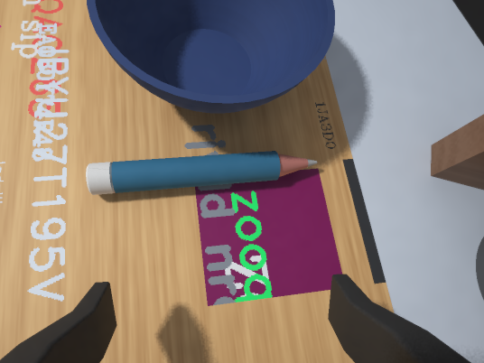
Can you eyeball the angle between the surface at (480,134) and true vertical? 0 deg
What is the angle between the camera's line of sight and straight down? 23 deg
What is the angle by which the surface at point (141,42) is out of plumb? 36 deg
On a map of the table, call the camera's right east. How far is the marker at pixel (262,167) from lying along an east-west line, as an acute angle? 9 deg
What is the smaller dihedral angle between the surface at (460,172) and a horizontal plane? 90 deg
